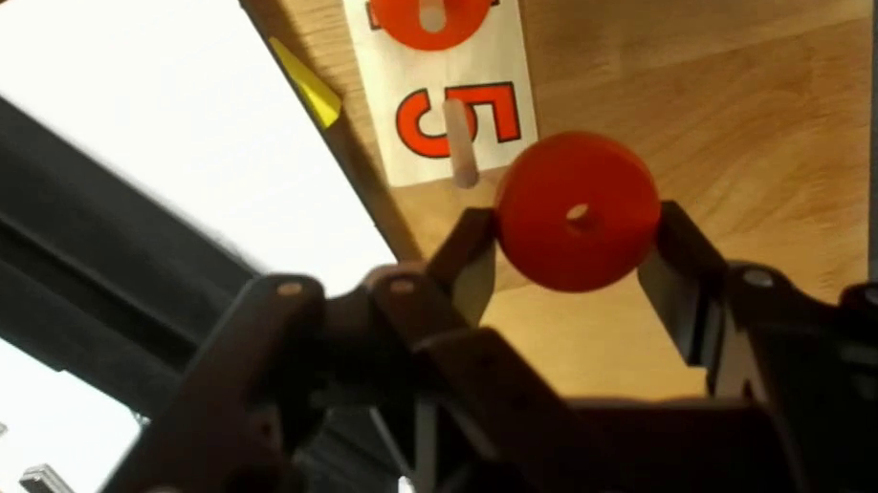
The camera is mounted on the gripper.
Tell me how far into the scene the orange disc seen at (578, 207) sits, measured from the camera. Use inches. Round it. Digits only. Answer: 6
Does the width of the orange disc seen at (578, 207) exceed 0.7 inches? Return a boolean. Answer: True
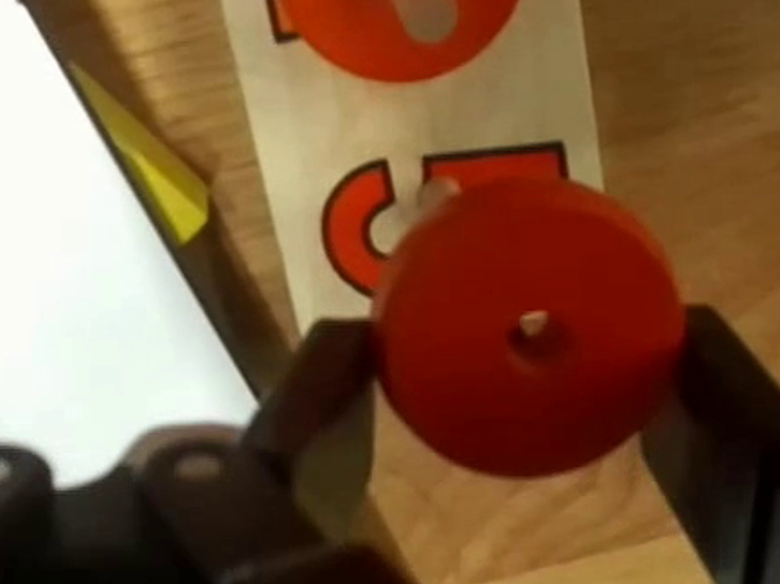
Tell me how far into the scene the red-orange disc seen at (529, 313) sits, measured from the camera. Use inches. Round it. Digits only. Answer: 6
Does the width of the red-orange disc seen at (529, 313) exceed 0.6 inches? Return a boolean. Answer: True
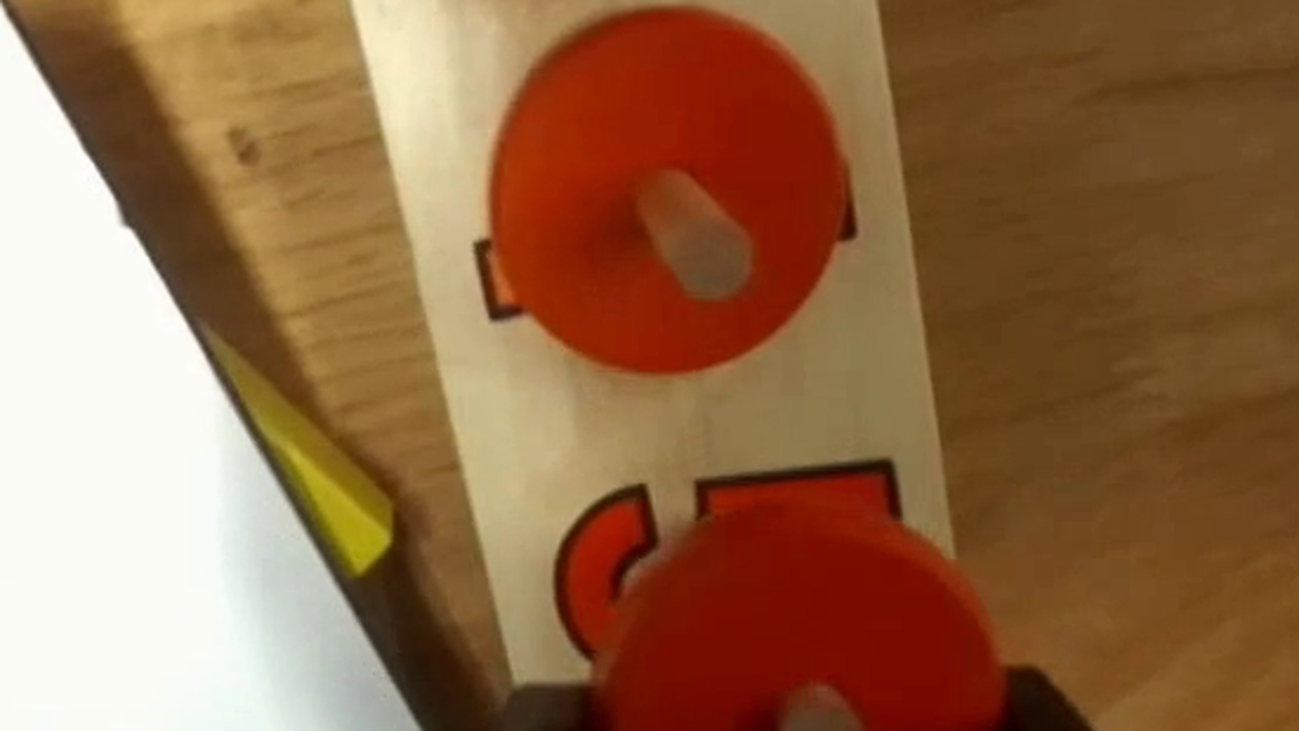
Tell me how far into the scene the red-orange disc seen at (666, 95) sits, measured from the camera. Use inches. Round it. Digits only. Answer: 7
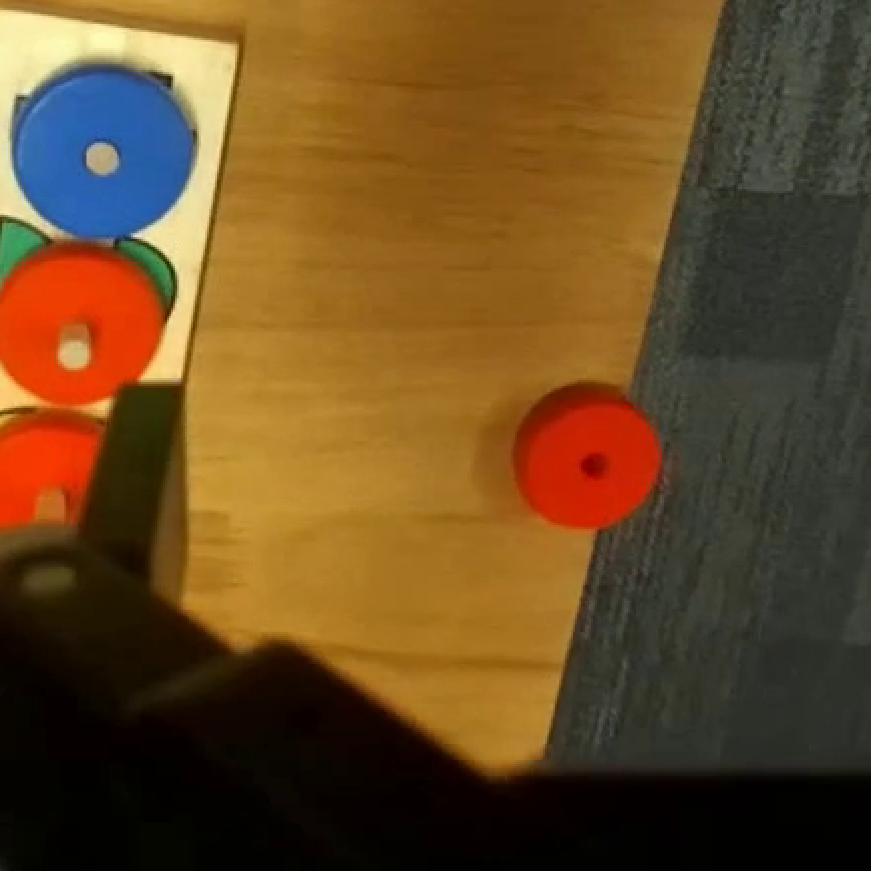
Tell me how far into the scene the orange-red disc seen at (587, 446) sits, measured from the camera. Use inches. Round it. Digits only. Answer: 14
